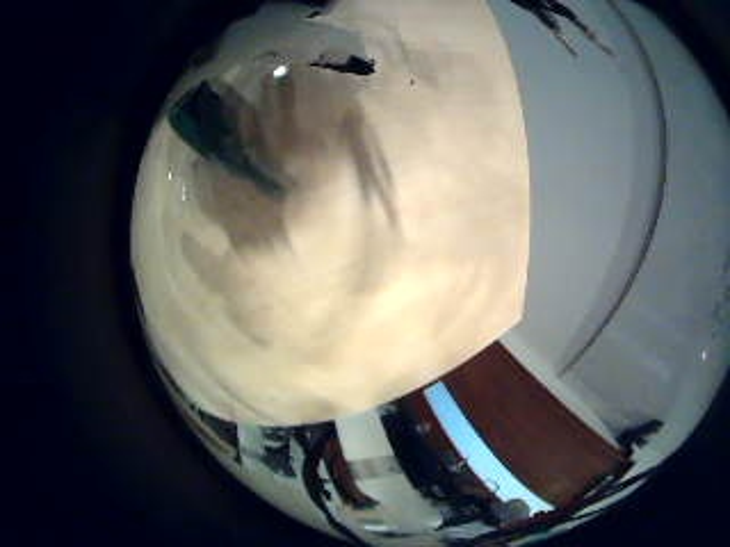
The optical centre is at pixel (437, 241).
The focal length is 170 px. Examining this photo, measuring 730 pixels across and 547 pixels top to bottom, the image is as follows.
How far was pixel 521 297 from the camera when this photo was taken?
23.3cm

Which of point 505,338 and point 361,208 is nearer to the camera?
point 361,208

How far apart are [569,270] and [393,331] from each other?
0.748 meters

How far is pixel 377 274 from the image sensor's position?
0.114 m

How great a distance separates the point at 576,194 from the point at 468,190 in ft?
1.871

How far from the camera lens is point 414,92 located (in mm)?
81

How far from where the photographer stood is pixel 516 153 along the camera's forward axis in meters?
0.133

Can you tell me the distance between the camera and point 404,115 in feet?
0.278

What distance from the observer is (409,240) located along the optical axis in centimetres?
11.6

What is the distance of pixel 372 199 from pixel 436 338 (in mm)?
156

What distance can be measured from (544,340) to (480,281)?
115.7 cm

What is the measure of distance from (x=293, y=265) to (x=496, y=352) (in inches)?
58.32

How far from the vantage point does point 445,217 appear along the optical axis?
0.123 m

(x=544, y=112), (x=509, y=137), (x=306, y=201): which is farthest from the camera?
(x=544, y=112)

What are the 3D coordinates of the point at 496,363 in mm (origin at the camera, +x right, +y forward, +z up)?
(440, 1076, -927)

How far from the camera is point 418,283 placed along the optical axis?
13.3 cm

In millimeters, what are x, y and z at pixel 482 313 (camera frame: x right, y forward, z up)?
(54, 194, -88)

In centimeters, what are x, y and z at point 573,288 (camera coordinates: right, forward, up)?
(59.0, 60.3, -20.6)

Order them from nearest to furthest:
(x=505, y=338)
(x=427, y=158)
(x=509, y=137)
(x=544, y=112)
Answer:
(x=427, y=158)
(x=509, y=137)
(x=544, y=112)
(x=505, y=338)

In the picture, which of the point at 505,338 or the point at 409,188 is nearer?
the point at 409,188

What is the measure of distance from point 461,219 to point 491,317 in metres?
0.153

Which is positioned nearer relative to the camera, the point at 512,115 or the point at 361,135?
the point at 361,135

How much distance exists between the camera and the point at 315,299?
3.86 inches
